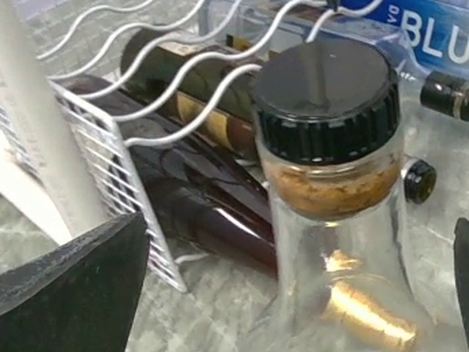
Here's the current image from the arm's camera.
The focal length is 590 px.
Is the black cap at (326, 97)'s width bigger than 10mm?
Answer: Yes.
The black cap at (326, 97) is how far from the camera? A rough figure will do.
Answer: 11cm.
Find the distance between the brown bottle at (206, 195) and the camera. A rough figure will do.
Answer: 37cm.
